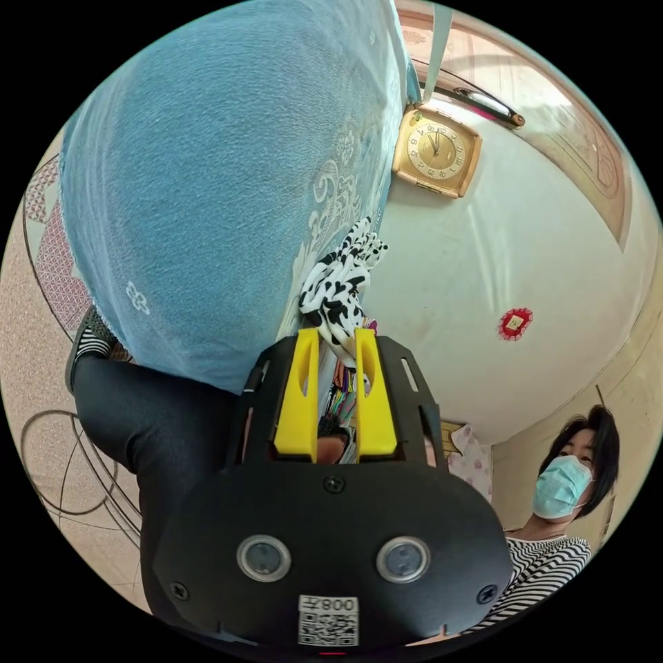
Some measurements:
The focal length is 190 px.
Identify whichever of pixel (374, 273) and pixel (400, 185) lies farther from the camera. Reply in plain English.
The more distant is pixel (374, 273).
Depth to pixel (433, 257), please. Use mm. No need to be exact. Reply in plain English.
I'd say 968 millimeters.
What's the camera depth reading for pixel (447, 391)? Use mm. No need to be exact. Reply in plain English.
I'd say 1712 millimeters.
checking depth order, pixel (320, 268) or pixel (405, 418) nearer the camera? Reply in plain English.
It looks like pixel (405, 418) is nearer.
